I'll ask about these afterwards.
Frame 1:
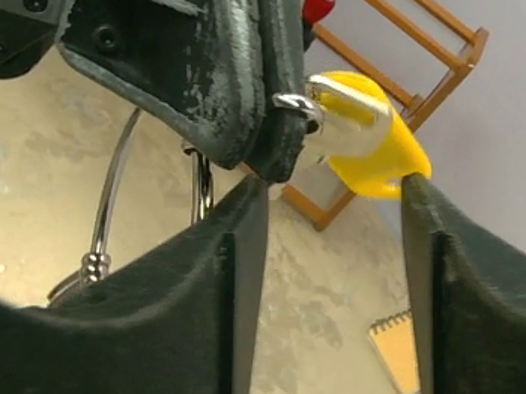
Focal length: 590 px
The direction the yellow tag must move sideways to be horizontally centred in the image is left.
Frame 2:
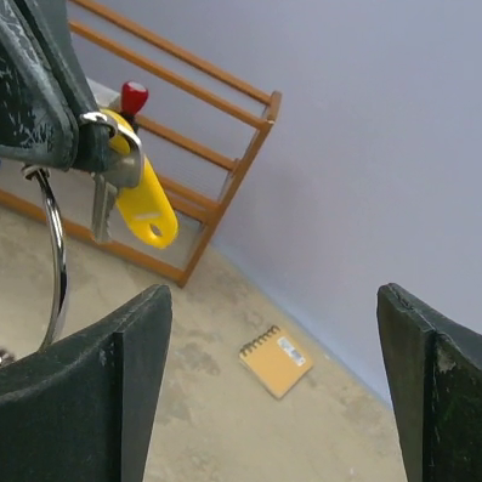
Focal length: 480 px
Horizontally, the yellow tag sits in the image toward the left.
